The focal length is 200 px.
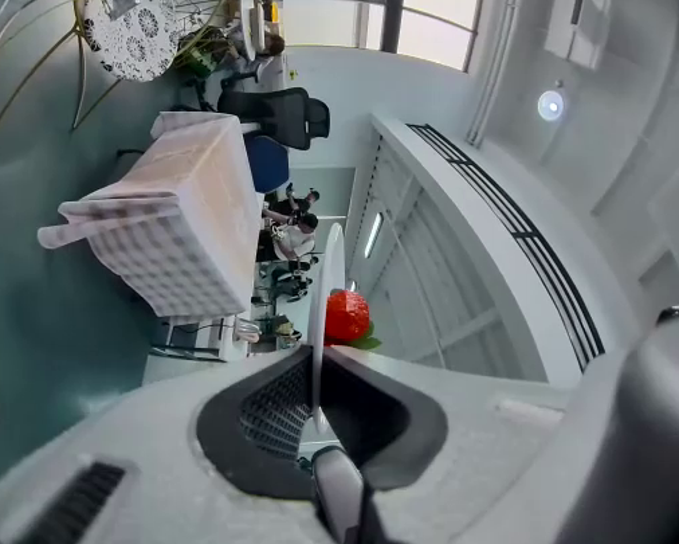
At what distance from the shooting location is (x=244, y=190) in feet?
2.691

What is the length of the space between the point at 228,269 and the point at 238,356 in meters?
0.779

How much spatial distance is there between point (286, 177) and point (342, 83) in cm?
281.2

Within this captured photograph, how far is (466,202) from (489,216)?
26.6 cm

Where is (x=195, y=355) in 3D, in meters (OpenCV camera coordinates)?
(-0.977, 0.609, 1.171)

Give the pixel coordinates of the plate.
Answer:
(334, 261)

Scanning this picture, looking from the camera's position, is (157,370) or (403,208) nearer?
(157,370)

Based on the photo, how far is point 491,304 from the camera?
1747mm

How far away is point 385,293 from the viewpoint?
4.246m

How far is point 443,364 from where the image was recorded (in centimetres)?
235.1

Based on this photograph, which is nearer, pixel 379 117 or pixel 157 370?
pixel 157 370

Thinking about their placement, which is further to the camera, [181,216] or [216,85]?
[216,85]

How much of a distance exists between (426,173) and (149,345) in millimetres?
2885

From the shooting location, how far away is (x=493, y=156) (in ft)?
10.683

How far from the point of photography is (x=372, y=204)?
465.4 cm

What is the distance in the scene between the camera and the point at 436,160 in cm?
227.4

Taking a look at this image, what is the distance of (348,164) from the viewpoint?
4143mm

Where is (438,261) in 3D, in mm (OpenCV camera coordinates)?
(1280, -120, 2537)
